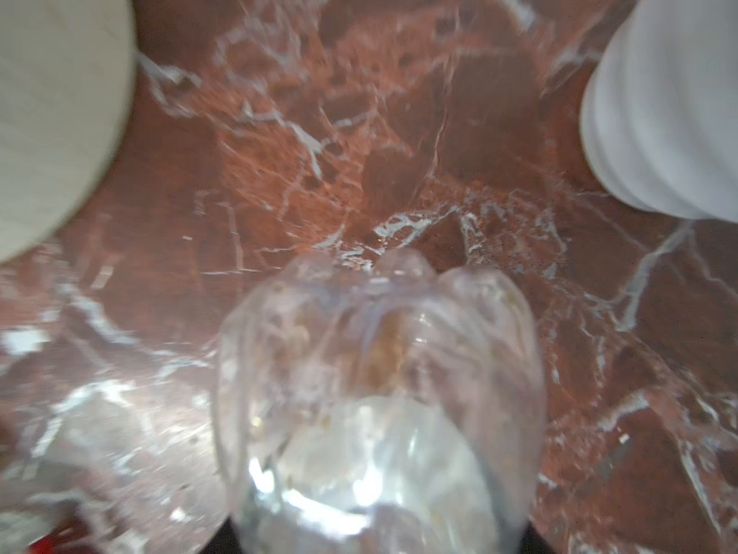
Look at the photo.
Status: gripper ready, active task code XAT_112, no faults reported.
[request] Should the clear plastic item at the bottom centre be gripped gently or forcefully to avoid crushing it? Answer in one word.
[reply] Gently
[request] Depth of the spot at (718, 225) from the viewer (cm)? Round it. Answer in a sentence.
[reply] In this image, the depth of the spot at (718, 225) is roughly 16 centimeters.
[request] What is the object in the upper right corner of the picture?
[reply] It is a white object with rounded, ridged sides.
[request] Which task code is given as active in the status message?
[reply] XAT_112
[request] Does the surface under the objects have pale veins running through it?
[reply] Yes, it does
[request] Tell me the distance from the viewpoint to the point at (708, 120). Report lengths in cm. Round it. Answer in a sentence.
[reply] The distance between the camera and the point at (708, 120) comes out to 9 centimeters.
